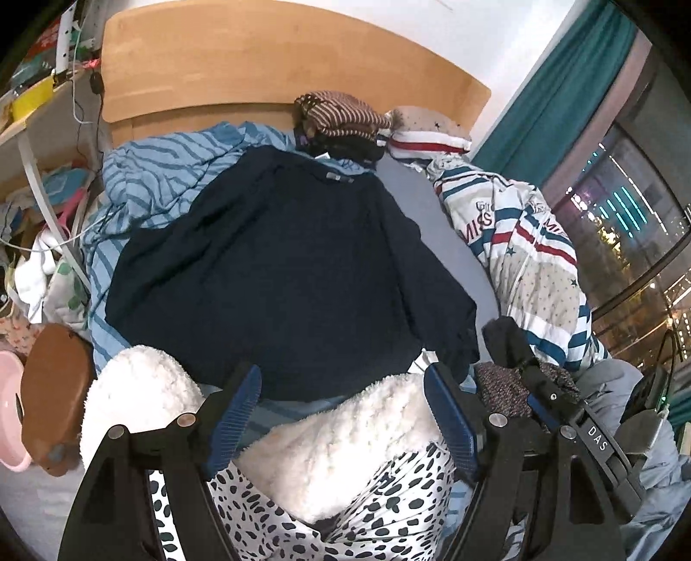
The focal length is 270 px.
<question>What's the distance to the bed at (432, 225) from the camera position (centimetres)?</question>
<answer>Around 78 cm.</answer>
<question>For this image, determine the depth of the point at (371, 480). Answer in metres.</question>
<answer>Roughly 0.29 m.</answer>
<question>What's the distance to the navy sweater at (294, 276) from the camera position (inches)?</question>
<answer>It's about 20 in away.</answer>
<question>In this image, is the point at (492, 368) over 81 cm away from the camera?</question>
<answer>No.</answer>
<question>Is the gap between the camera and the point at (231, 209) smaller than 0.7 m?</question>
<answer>Yes.</answer>
